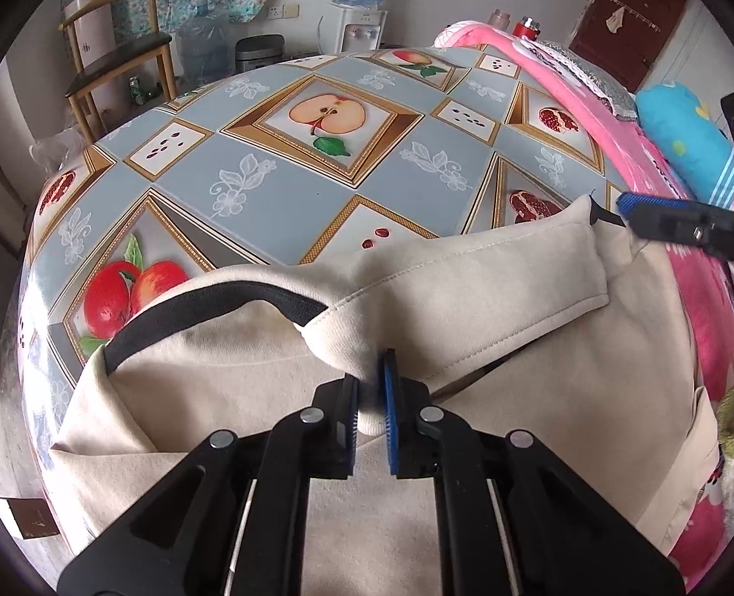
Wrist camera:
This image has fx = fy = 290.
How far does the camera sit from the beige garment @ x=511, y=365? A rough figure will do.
13 centimeters
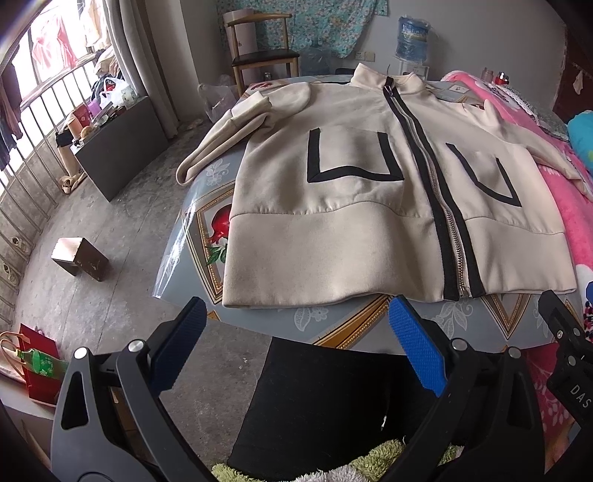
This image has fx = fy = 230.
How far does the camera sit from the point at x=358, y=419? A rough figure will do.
17 centimeters
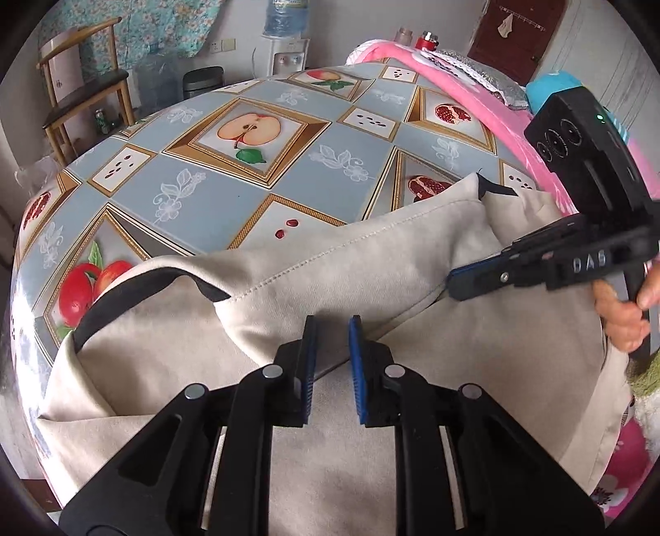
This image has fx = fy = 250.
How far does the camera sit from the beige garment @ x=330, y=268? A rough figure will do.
13 centimeters
